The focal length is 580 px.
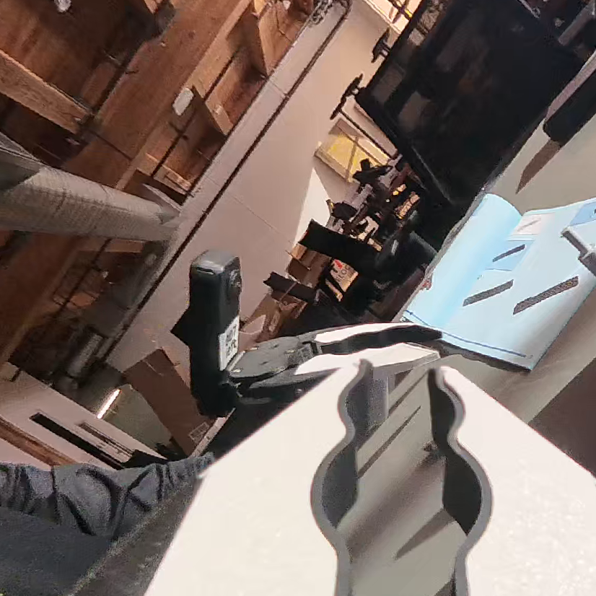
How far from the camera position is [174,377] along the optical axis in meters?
2.79

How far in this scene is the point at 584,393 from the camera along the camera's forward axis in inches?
9.14

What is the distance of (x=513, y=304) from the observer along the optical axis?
1.235 feet

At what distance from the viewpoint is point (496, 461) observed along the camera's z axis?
0.09m

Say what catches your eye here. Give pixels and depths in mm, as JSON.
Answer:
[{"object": "dark sleeve", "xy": [51, 481], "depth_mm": 448}, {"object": "booklet", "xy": [501, 294], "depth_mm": 411}]

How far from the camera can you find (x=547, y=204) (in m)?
0.46

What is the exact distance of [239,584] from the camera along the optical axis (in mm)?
73

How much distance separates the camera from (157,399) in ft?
9.37
